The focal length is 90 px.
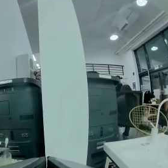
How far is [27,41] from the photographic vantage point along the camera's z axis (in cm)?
247.8

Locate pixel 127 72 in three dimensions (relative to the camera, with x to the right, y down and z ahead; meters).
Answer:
(2.927, -0.861, 6.619)

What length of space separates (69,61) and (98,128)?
59.9 centimetres

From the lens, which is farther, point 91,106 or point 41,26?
point 91,106

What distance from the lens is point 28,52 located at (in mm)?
2575

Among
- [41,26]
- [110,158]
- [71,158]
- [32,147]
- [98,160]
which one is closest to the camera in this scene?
[71,158]

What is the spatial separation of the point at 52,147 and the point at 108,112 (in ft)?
2.035

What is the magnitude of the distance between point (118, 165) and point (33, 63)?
2204 millimetres

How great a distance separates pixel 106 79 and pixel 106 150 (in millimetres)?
540

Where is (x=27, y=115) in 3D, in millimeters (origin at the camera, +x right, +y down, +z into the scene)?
(-450, 242, 612)

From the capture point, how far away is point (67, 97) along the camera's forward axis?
40.2cm

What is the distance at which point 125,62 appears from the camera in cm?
683.9

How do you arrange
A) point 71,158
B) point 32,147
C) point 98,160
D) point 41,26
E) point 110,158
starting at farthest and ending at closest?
1. point 98,160
2. point 32,147
3. point 110,158
4. point 41,26
5. point 71,158

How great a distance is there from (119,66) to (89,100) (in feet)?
22.640

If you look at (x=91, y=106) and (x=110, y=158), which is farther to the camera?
(x=91, y=106)

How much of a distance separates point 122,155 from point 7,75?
5.725 ft

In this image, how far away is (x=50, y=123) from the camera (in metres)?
0.359

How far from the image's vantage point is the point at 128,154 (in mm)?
478

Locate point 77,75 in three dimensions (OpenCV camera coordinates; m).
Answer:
(-0.028, -0.040, 0.432)

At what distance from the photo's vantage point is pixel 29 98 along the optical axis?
0.660 metres

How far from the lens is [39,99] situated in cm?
73.0

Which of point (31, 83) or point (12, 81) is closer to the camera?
point (12, 81)

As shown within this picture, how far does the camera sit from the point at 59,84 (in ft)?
1.324
